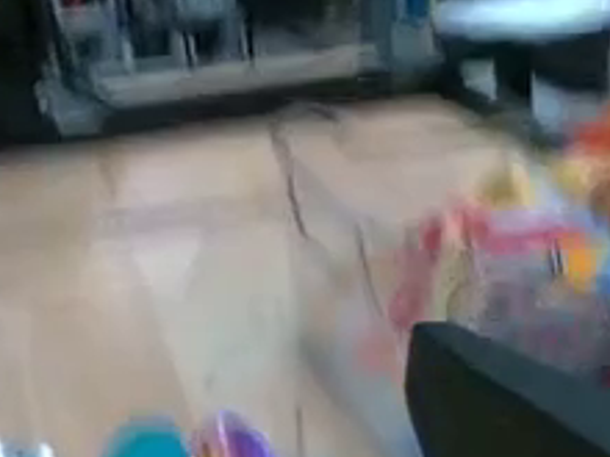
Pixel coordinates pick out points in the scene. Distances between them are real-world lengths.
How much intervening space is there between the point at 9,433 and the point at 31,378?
0.137ft

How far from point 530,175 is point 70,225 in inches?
11.05

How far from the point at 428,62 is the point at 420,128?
0.13 meters

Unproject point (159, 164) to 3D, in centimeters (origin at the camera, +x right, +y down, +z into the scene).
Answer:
(-10.8, -4.7, 65.2)

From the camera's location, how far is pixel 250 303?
1.537ft

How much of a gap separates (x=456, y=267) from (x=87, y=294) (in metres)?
0.20

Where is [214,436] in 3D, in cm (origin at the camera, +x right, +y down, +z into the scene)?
(-3.7, 8.2, 35.6)

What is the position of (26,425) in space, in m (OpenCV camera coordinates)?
(-0.120, 0.086, 0.375)

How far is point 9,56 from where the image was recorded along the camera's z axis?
0.65 m

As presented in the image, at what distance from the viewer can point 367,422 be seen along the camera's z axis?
0.39m

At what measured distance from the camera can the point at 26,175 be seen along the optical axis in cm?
63.3

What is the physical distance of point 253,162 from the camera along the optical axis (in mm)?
655

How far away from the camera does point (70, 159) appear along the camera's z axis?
66.2 cm

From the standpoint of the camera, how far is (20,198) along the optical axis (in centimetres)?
59.5

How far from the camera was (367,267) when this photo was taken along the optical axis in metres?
0.41

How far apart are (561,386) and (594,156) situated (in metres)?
0.34

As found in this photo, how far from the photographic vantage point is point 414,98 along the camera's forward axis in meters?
0.81
